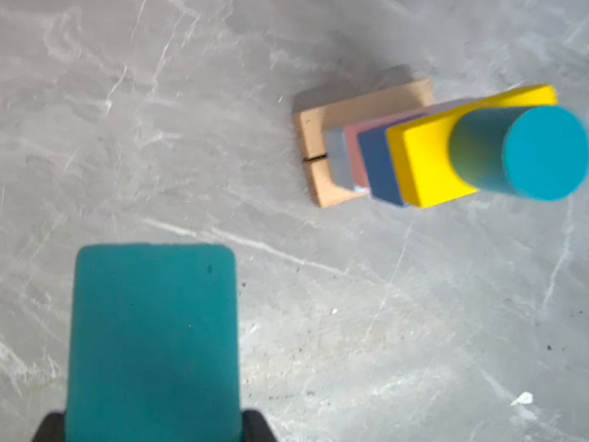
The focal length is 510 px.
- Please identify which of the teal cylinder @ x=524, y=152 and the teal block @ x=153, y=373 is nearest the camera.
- The teal block
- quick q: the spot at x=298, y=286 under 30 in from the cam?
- Yes
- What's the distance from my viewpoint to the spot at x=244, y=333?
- Approx. 31.8 cm
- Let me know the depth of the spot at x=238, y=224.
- Approx. 30.6 cm
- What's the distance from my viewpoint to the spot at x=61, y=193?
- Approx. 27.3 cm
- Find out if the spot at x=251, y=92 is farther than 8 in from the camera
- Yes
